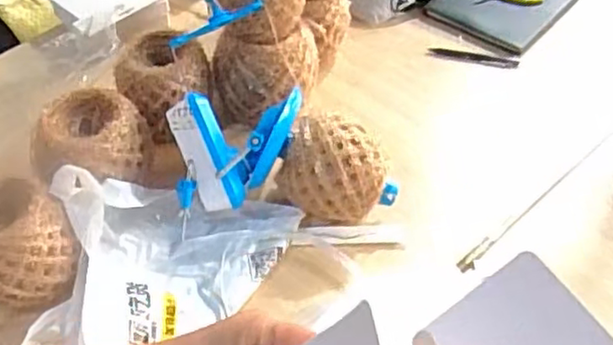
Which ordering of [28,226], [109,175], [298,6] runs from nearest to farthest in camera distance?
[28,226] < [109,175] < [298,6]

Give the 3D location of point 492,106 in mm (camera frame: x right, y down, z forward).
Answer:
(282, -104, 1081)

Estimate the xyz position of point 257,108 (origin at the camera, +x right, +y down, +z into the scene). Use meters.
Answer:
(-0.072, -0.095, 0.978)

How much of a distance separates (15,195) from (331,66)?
21.34 inches

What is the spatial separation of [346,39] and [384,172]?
1.153 feet

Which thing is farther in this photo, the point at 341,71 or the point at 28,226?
the point at 341,71

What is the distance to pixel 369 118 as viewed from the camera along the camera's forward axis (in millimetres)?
1065

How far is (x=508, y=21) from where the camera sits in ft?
3.879

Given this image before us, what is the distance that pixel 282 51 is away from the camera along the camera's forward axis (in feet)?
3.068

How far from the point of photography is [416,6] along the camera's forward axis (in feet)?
3.941

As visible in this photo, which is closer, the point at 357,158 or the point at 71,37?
the point at 357,158

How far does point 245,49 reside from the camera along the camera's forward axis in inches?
37.02

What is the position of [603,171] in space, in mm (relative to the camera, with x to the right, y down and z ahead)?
(401, -5, 990)

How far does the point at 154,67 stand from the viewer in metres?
0.914

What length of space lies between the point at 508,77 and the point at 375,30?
8.93 inches

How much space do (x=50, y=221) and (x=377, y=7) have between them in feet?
2.289

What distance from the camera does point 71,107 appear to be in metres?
0.863

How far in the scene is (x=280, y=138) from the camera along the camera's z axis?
34.15 inches

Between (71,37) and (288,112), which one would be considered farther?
(71,37)

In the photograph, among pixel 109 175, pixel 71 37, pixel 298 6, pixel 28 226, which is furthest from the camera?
pixel 71 37

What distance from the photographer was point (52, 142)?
31.99 inches

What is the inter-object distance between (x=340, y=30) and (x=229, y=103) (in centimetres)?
24.3

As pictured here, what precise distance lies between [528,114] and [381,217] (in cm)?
32.4
